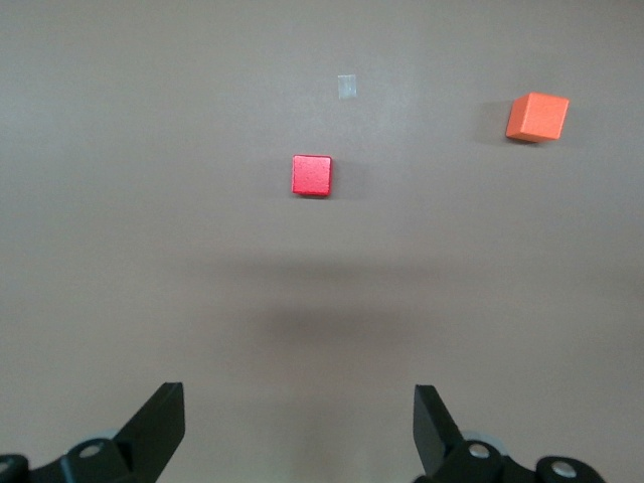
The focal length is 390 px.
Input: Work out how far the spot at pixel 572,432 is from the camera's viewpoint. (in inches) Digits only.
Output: 23.7
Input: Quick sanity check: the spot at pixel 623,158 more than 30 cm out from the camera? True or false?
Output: True
